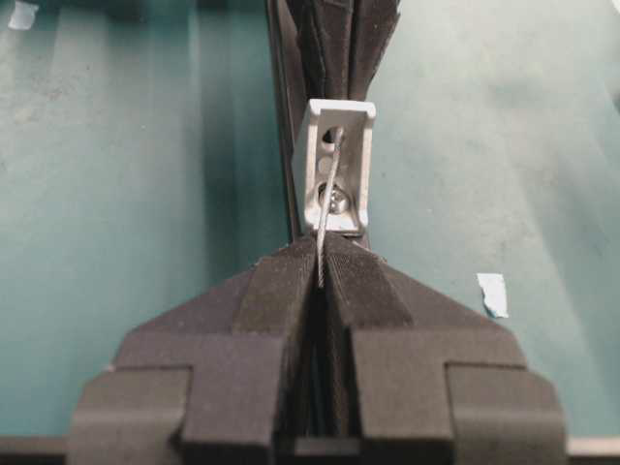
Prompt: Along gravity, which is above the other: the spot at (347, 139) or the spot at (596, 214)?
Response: It's the spot at (347, 139).

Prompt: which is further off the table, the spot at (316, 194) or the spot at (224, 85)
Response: The spot at (316, 194) is higher.

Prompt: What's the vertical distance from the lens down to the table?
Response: It's 7.0 inches up.

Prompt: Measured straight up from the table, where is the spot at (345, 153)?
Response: Its height is 1.9 inches.

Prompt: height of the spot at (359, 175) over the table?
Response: Its height is 1.9 inches.

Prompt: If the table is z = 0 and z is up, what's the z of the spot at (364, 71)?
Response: Its height is 2.6 inches.

